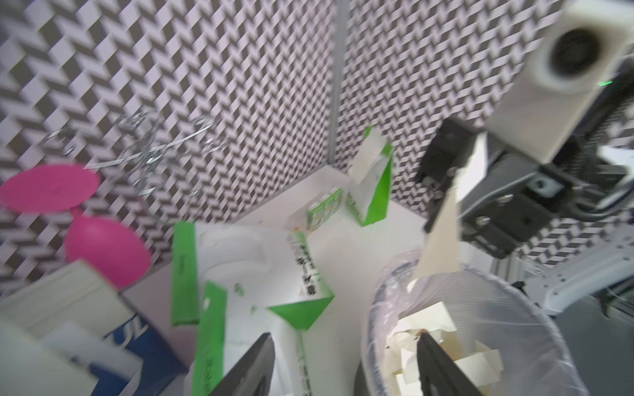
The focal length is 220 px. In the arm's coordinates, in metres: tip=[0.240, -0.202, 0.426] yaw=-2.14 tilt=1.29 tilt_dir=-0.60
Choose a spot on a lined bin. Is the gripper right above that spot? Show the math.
Lined bin: pixel (514, 294)
Going straight down, the gripper lands: below the picture
Error right in the picture ≈ 0.253 m
Error up in the picture ≈ 0.111 m
Picture right, in the arm's axes = (cos(yaw), sin(yaw)) = (cos(-2.14), sin(-2.14)) = (-0.539, -0.842)
Picture up, in the arm's axes = (-sin(yaw), cos(yaw)) = (0.842, -0.539)
Move = error right × picture right + error up × picture up = 0.253 × (-0.539, -0.842) + 0.111 × (0.842, -0.539) = (-0.043, -0.273) m
Target = tip + move = (0.240, -0.202) + (-0.043, -0.273) = (0.197, -0.475) m
Distance to move = √((-0.043)² + (-0.273)²) = 0.276 m
Lined up (within 0.02 m)? 0.276 ≥ 0.02, so no
